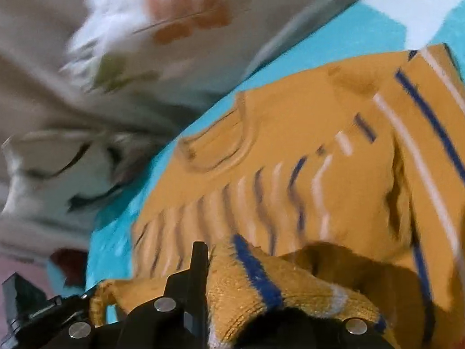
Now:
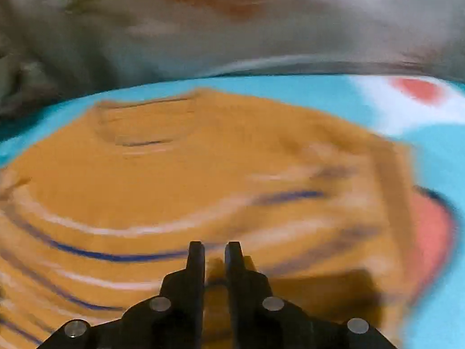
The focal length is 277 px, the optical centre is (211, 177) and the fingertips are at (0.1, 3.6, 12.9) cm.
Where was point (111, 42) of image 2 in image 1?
[158, 93]
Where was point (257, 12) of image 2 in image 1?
[230, 6]
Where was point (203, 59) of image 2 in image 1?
[232, 66]
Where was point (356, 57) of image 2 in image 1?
out of view
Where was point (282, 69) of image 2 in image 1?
[300, 33]
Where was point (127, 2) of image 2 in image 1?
[139, 64]
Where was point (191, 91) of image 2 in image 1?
[237, 99]
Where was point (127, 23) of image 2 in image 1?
[154, 77]
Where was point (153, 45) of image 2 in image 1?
[186, 79]
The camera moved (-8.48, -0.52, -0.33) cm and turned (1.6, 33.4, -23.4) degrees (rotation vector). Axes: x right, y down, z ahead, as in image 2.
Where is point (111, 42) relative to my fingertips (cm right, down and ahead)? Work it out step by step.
In image 1: (158, 93)
Lens distortion: too large to triangulate
Depth ≈ 27.3 cm
Right of the camera ≈ -11.4 cm
Down from the camera ≈ -15.3 cm
Offset = (right, down, depth) − fingertips = (-11.4, -15.3, 27.3) − (0.1, 3.6, 12.9) = (-11.5, -18.9, 14.4) cm
Is that point where the fingertips would close? no
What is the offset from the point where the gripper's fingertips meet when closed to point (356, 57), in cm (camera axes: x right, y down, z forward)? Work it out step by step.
In image 1: out of view, so can't triangulate
Depth ≈ 23.5 cm
Right of the camera ≈ 14.7 cm
Down from the camera ≈ -12.2 cm
Offset = (right, down, depth) − fingertips = (14.7, -12.2, 23.5) − (0.1, 3.6, 12.9) = (14.6, -15.8, 10.6) cm
Is that point where the fingertips would close? no
